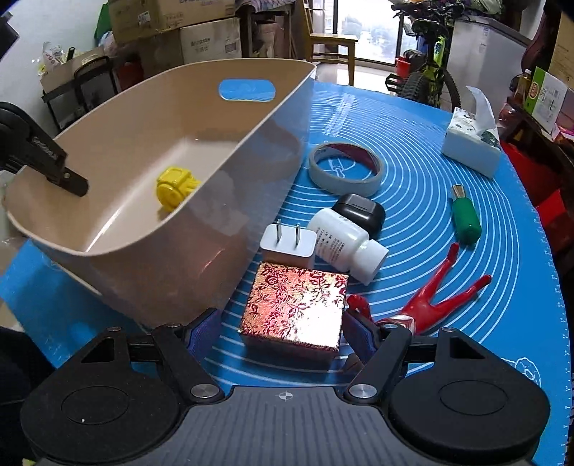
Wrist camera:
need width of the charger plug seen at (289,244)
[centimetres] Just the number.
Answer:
3.5
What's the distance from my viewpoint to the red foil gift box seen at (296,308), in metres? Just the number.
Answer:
0.153
